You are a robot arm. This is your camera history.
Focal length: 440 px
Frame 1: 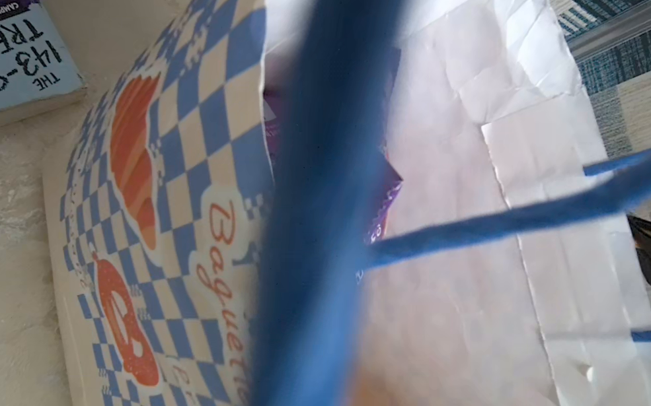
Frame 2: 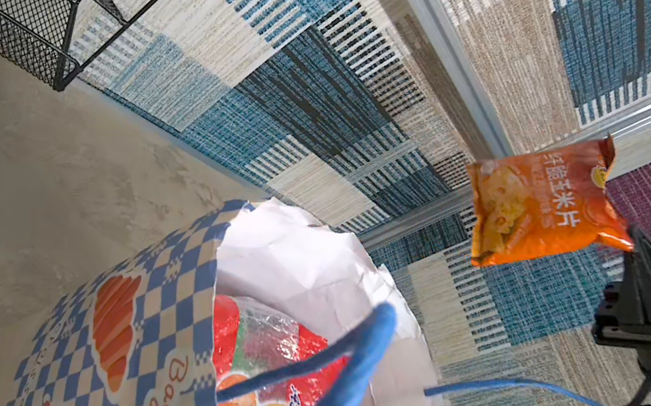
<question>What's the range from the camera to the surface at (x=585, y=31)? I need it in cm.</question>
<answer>That's 69.3 cm.</answer>
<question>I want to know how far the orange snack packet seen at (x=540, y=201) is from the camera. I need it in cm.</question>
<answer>Depth: 45.9 cm.</answer>
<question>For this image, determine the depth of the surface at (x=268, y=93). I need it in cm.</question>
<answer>Somewhere near 66.1 cm.</answer>
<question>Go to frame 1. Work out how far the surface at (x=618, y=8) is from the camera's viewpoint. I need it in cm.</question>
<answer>80.7 cm, roughly.</answer>
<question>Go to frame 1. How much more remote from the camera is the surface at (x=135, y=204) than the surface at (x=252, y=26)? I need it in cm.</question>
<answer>The gap is 4.9 cm.</answer>
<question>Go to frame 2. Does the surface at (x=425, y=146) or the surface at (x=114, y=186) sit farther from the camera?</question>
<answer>Probably the surface at (x=425, y=146).</answer>
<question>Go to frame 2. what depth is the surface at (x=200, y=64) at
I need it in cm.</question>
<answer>Approximately 58.9 cm.</answer>
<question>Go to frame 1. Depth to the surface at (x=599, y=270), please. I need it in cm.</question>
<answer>About 28.2 cm from the camera.</answer>
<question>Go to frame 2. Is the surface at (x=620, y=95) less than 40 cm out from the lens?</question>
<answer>no</answer>
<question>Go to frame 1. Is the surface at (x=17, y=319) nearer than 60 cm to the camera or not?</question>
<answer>yes</answer>
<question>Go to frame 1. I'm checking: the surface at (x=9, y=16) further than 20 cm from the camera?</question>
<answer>yes</answer>
